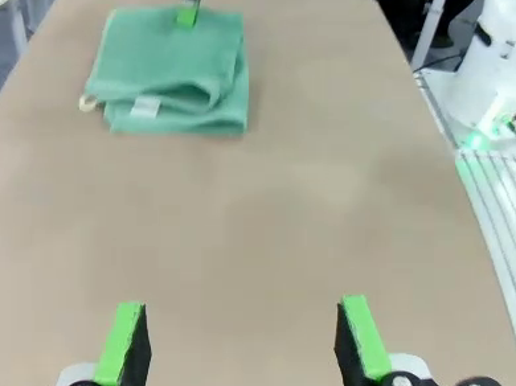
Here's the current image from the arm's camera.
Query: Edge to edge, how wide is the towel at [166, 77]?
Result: 19.6cm.
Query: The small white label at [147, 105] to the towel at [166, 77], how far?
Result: 4.5cm.
